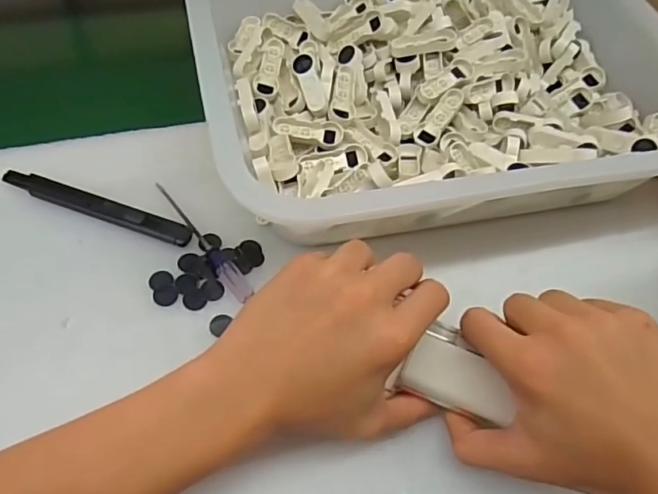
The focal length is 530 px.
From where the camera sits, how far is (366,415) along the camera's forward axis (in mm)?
260

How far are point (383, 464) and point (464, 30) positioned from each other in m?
0.34

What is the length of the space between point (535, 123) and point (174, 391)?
0.31 metres

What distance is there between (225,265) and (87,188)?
0.11m

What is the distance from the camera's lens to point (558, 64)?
44.9 centimetres

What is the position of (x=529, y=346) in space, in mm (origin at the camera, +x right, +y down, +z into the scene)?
(95, 47, 256)

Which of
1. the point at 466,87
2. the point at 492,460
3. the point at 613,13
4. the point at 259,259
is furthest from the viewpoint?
the point at 613,13

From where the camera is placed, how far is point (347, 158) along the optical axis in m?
0.39

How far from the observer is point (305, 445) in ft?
0.97

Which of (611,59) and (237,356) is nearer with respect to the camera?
(237,356)

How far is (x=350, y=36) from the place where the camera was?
42.5cm

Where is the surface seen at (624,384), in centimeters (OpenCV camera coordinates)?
(13.1, 6.1, 24.1)

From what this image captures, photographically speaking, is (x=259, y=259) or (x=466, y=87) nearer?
(x=259, y=259)

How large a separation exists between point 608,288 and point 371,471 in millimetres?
220

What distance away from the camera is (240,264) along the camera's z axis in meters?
0.35

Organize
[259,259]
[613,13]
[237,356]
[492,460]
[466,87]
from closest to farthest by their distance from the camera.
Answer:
[237,356], [492,460], [259,259], [466,87], [613,13]

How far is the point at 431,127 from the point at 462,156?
3.7 centimetres

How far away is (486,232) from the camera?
398 millimetres

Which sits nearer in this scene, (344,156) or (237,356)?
(237,356)

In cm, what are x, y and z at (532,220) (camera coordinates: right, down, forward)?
(15.2, -2.0, 40.3)

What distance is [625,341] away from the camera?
25.2 centimetres

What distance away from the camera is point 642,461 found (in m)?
0.23

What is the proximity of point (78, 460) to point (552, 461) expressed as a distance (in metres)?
0.21
